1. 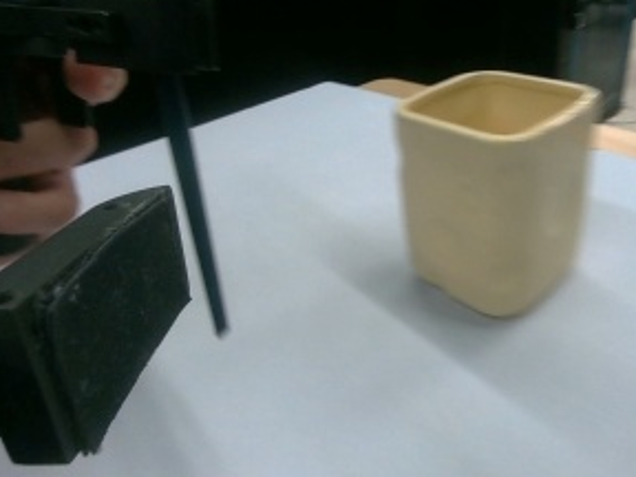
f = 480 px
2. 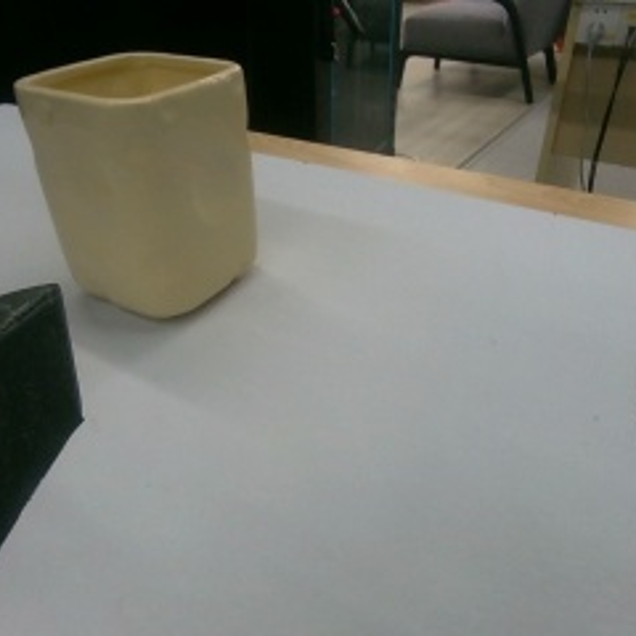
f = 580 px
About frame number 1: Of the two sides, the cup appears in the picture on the right.
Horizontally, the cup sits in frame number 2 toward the left.
